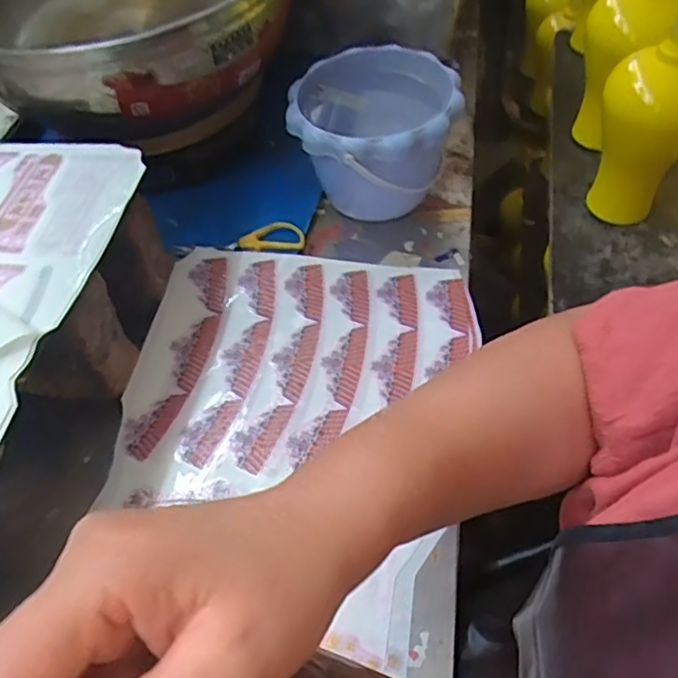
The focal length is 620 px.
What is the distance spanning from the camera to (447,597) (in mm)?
408

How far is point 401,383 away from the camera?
1.653 ft

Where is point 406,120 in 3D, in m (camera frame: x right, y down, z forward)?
(0.068, -0.219, 0.621)

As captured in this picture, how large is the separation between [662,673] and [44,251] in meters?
0.426

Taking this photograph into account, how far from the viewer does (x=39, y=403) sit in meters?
0.491

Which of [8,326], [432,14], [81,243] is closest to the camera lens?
[8,326]

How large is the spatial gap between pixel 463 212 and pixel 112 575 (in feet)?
1.728

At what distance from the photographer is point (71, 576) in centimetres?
16.6

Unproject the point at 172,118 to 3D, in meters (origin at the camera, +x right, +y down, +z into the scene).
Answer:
(-0.144, -0.191, 0.533)

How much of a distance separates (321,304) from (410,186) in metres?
0.133

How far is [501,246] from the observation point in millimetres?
1200

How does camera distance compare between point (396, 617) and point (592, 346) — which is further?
point (396, 617)

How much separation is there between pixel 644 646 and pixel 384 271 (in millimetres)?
411

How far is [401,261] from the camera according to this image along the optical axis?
23.11 inches

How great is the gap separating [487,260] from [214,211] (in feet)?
2.257

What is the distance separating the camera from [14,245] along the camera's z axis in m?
0.442

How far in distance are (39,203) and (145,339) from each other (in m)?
0.138

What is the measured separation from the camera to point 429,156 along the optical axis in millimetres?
538

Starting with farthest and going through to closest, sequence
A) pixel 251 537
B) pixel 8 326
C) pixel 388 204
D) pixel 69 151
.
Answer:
pixel 388 204 → pixel 69 151 → pixel 8 326 → pixel 251 537

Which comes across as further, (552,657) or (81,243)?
(81,243)

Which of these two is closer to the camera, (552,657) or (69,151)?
(552,657)

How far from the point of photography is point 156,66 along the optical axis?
48.8 centimetres

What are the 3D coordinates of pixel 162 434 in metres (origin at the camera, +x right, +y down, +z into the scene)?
(-0.143, 0.077, 0.497)
